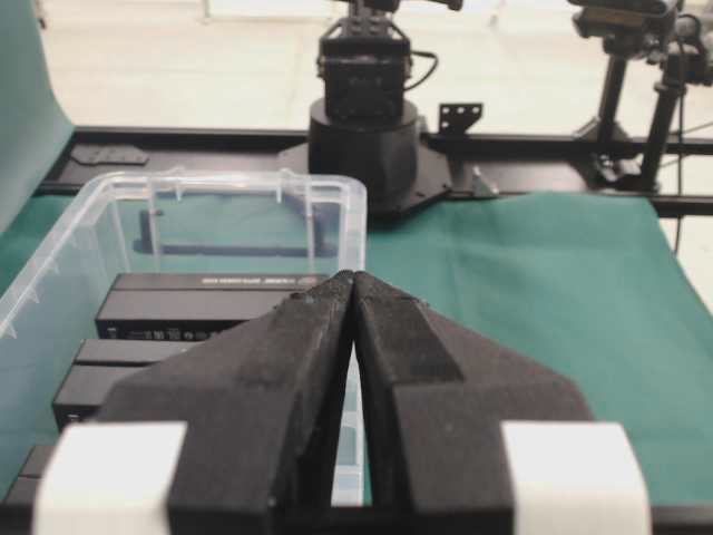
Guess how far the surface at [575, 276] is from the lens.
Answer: 693 mm
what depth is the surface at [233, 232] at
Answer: 554 mm
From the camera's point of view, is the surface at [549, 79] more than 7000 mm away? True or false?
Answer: false
